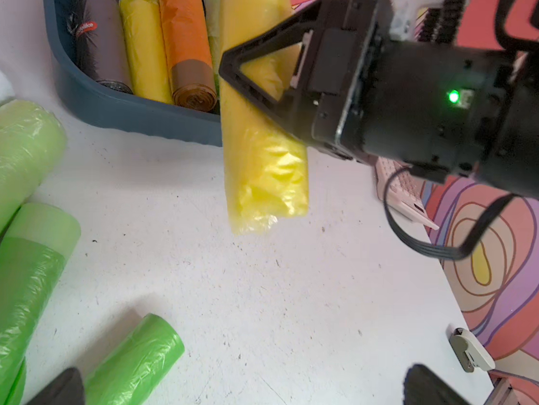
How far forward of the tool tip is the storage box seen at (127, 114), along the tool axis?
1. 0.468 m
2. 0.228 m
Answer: 2
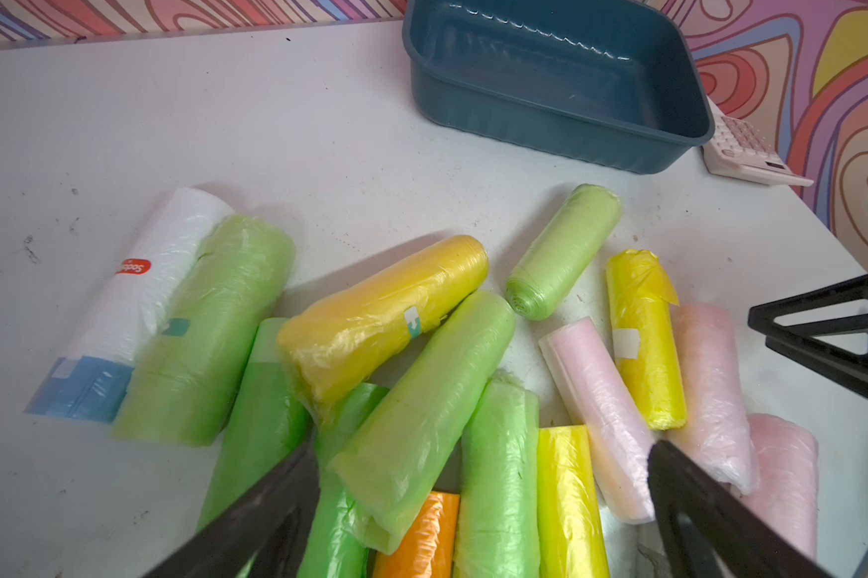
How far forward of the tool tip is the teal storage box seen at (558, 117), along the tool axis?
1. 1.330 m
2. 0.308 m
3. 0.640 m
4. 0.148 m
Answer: 2
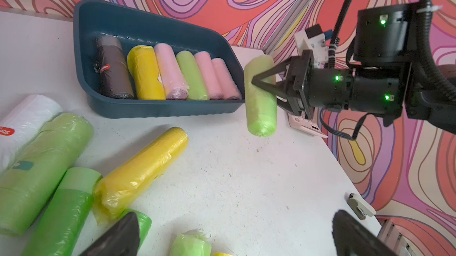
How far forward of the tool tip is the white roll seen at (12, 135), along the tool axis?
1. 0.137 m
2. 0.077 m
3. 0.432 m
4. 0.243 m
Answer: 1
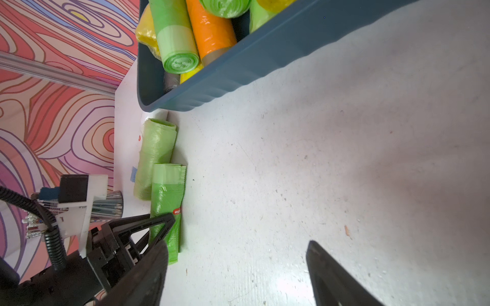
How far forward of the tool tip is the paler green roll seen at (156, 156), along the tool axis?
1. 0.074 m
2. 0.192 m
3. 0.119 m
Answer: 2
